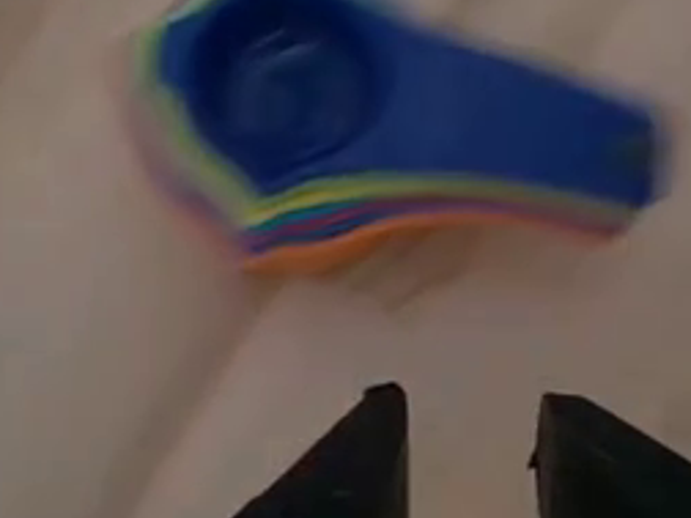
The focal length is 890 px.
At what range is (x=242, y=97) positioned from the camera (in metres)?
0.229

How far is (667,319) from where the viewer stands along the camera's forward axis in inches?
10.96

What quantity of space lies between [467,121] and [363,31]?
0.119ft

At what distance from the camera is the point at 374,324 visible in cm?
28.2

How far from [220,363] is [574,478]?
20.5cm

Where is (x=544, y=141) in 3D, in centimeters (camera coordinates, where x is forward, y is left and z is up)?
(22.0, -5.0, 2.9)

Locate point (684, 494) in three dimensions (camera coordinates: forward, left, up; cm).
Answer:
(7.4, -2.9, -2.0)

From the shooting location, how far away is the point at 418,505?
0.271 m

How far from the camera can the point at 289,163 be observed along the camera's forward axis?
8.69 inches

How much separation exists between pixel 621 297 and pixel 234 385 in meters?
0.126

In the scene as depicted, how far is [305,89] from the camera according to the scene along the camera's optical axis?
0.762 feet

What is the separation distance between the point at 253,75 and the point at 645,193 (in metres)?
0.105

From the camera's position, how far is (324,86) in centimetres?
23.2

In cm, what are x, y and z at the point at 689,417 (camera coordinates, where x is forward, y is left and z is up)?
(27.2, -10.9, -5.0)

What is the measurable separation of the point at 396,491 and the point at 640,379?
0.210m

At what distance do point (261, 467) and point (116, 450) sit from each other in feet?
0.149

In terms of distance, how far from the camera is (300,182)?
0.218 meters

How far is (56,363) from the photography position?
0.284 m

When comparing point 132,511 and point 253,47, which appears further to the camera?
point 132,511

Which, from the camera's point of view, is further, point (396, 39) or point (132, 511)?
point (132, 511)
